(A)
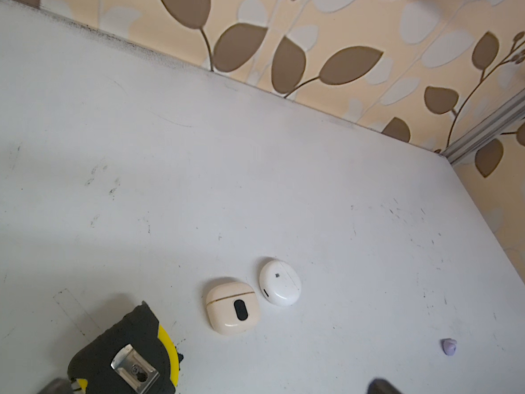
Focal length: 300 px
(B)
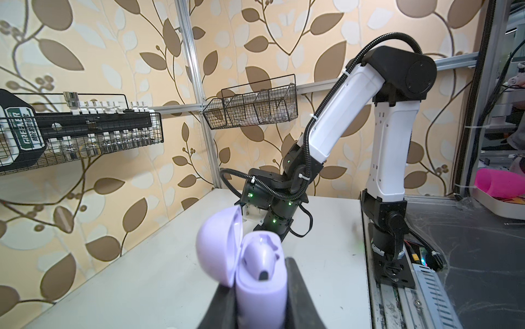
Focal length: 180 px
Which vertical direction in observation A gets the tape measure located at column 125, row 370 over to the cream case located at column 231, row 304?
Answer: Up.
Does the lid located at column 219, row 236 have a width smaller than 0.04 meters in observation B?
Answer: Yep.
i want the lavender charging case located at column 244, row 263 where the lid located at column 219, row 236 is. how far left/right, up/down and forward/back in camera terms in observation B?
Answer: 0.010 meters to the left; 0.012 meters up; 0.002 meters back.
